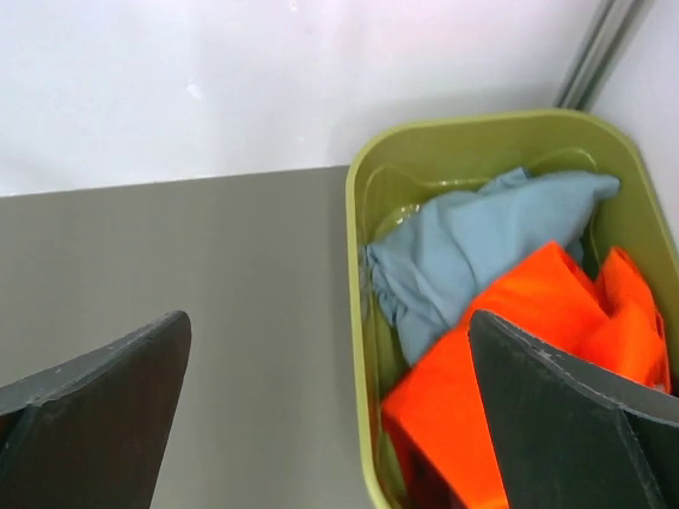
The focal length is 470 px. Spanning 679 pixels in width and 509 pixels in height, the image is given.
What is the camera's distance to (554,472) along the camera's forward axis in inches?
3.63

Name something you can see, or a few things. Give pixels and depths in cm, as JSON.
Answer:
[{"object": "orange t-shirt", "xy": [537, 296], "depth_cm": 42.9}, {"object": "blue-grey t-shirt", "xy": [471, 245], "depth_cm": 48.0}, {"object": "olive bin", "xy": [362, 324], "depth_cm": 39.5}]

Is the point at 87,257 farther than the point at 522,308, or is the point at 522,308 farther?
the point at 87,257

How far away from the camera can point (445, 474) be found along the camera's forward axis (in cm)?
34.2

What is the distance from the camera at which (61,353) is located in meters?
0.582

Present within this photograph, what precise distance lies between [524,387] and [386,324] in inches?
15.56

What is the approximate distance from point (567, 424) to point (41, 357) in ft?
2.146

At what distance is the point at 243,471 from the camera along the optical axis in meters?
0.510

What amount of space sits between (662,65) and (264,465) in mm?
539

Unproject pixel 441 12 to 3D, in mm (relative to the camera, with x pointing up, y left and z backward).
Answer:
(220, -93, -423)

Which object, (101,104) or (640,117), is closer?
(640,117)

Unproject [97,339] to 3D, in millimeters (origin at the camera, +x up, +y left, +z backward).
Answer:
(-107, 304, -585)

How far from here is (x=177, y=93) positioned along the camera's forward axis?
507 millimetres

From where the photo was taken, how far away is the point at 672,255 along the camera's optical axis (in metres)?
0.378

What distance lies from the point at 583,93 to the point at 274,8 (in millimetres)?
333

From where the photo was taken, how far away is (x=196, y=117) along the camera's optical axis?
545mm

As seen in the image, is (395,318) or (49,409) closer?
(49,409)

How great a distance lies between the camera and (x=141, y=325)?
586 mm
